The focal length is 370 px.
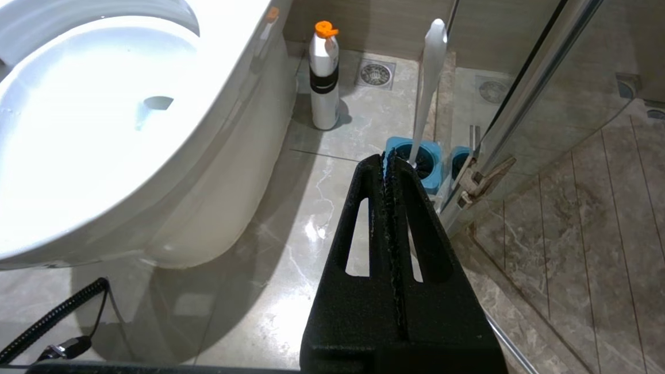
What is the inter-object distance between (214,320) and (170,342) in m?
0.09

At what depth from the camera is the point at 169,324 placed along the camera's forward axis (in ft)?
2.29

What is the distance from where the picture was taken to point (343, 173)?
83.6cm

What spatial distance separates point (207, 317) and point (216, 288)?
0.06m

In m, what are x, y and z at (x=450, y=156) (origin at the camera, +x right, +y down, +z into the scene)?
(0.184, -0.048, 0.573)

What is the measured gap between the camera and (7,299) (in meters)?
0.72

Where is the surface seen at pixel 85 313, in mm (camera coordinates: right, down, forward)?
(-468, 240, 710)

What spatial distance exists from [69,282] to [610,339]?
1.03m

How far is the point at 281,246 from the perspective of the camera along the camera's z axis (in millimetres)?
757

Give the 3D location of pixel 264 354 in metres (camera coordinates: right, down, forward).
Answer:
(-0.122, 0.300, 0.666)

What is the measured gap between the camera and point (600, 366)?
2.028 feet

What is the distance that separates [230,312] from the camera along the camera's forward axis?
2.298 ft

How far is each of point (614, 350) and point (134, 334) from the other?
2.849 feet

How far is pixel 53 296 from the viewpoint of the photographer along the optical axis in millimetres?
726

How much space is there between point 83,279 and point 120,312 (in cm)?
11.2

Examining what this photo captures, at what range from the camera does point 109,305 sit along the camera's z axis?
716 millimetres

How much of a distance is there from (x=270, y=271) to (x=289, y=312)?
8.9cm

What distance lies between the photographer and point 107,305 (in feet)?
2.35
